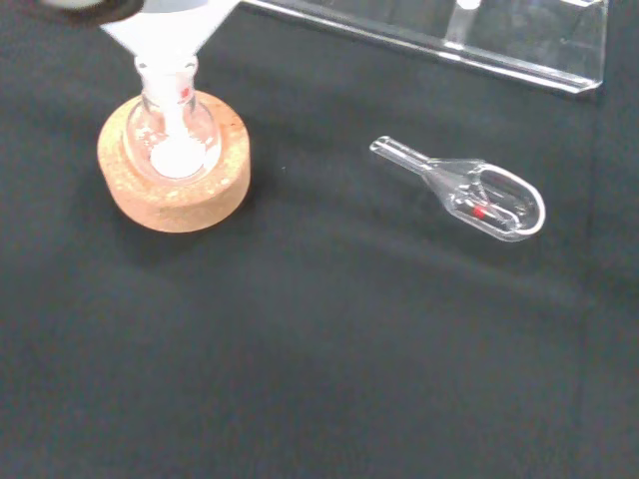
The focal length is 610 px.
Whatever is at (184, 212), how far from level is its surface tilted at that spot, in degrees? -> 88°.
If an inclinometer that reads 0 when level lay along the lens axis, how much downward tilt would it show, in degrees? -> 61°.
